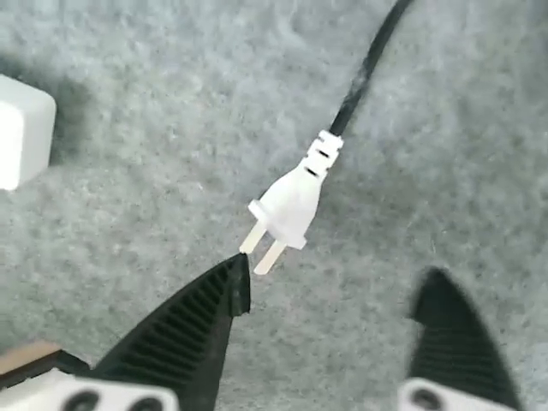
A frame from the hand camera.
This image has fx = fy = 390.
<question>So how far away from us is point (429, 50) in this picture (cm)?</question>
<answer>12.4 cm</answer>
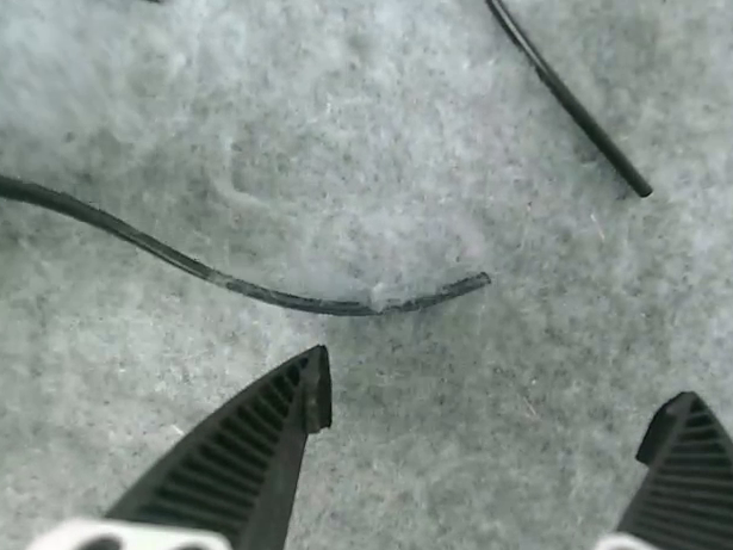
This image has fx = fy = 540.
<question>So how far away from us is point (325, 300) in this picture (cm)?</question>
<answer>13.9 cm</answer>
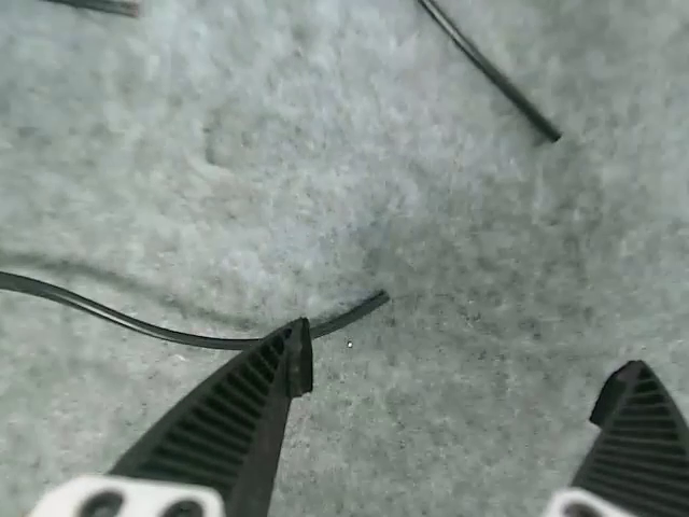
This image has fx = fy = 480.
<question>So how far away from us is point (113, 424) in this picture (cm)?</question>
<answer>15.5 cm</answer>
